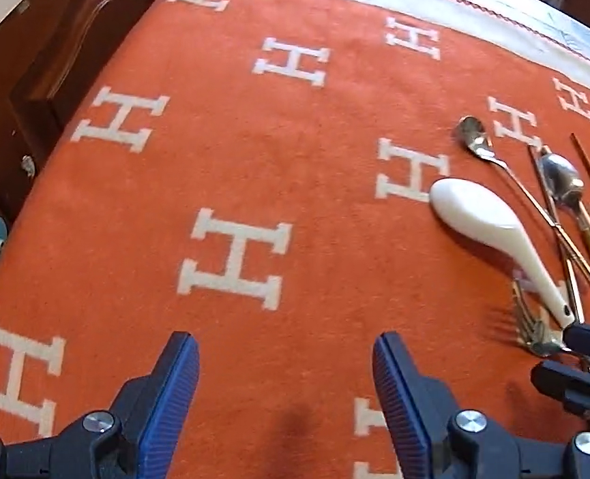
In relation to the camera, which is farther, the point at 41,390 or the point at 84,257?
the point at 84,257

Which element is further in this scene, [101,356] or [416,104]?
[416,104]

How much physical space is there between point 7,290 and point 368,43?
0.288 metres

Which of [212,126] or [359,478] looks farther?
[212,126]

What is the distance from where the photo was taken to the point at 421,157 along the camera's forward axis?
245 millimetres

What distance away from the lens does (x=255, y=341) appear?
17.9cm

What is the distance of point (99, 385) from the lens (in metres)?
0.157

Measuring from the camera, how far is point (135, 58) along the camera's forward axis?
0.807ft

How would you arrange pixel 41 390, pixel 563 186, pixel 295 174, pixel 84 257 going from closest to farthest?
pixel 41 390 < pixel 84 257 < pixel 295 174 < pixel 563 186

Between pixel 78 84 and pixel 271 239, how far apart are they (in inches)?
10.22

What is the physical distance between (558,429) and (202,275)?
0.672 ft

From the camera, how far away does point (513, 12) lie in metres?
0.396

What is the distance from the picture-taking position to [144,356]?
0.547 ft

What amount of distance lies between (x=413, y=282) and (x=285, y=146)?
0.101 metres

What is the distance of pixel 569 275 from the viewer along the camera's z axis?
0.727ft

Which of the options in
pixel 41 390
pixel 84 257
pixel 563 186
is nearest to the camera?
pixel 41 390

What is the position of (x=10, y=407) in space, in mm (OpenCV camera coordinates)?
(-124, 75, 143)

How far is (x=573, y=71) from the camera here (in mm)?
353

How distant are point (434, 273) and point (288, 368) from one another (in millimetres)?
91

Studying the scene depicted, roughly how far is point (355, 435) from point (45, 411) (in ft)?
0.441

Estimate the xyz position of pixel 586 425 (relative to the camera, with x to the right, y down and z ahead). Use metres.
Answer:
(0.166, 0.108, 0.180)

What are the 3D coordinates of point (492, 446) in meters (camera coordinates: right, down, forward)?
(0.039, 0.041, 0.070)

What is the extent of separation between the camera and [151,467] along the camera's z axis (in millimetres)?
74
